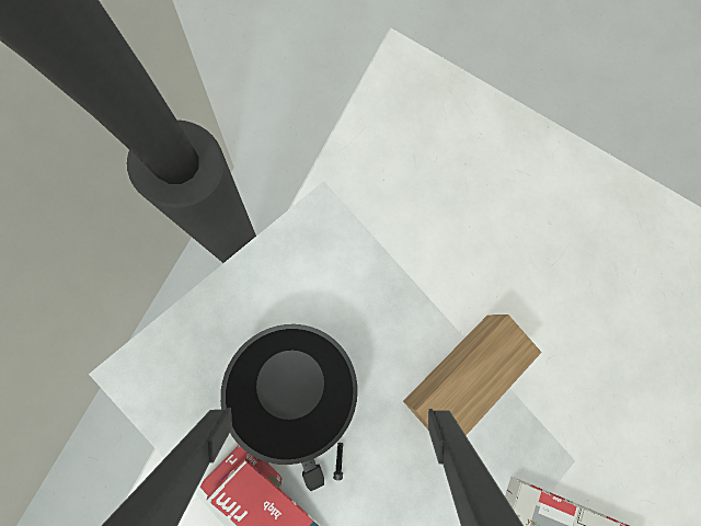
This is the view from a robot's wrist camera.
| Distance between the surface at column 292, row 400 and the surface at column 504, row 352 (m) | 0.210 |
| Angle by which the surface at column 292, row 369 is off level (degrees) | 0 |
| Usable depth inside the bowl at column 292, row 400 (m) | 0.043 |
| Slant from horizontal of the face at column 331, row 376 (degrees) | 54 |
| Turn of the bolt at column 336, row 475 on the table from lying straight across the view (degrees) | 86 |
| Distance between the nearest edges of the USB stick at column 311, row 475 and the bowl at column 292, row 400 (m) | 0.026 |
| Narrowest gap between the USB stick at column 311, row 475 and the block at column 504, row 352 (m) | 0.101 |
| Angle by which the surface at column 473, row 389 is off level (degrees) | 0 |
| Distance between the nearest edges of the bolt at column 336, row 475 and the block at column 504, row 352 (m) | 0.072 |
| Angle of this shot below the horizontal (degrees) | 78 |
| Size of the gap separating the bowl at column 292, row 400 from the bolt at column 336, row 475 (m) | 0.030 |
